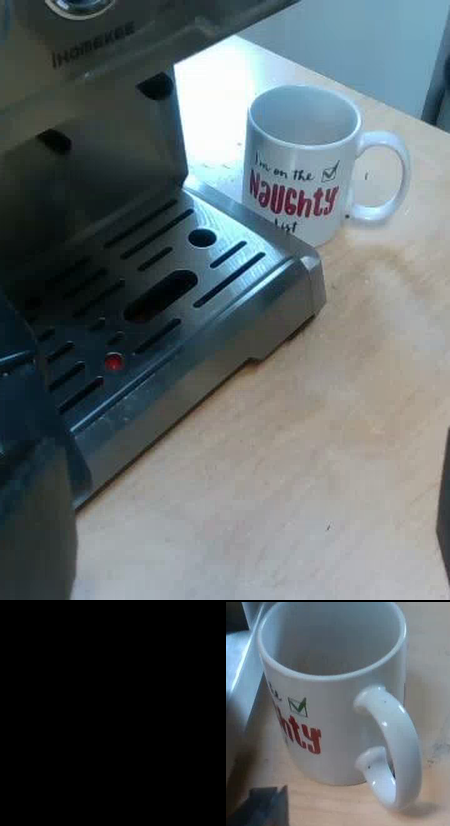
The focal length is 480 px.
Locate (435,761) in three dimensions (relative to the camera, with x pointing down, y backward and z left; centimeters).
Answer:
(3.2, -31.2, -6.5)

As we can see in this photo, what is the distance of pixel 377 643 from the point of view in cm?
29.6

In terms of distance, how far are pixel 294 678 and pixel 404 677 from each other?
2.73 inches

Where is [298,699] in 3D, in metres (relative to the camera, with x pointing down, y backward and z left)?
(-0.007, -0.251, 0.020)

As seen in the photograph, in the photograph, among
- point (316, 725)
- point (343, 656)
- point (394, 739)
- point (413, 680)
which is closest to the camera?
point (394, 739)

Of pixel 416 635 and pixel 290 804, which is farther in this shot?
pixel 416 635

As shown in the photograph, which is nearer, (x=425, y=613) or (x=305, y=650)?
(x=305, y=650)

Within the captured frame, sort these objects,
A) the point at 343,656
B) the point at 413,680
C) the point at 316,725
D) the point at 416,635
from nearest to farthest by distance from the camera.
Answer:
the point at 316,725 < the point at 343,656 < the point at 413,680 < the point at 416,635

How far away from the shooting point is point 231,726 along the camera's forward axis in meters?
0.294

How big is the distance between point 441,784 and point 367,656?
0.095 meters

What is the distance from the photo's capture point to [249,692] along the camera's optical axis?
0.320 meters

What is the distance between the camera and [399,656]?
25.2cm

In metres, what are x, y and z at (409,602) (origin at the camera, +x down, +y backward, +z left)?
(-0.103, -0.433, -0.066)

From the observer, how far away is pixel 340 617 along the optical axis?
298mm

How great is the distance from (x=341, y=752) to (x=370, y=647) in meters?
0.073

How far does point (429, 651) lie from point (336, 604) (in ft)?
0.400

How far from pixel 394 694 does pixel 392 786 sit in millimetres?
53

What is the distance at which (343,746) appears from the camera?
0.274m

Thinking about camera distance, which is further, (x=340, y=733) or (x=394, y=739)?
(x=340, y=733)

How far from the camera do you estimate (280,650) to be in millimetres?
283

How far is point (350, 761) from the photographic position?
284 millimetres

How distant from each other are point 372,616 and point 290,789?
12.0cm

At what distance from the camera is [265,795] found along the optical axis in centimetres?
11.9
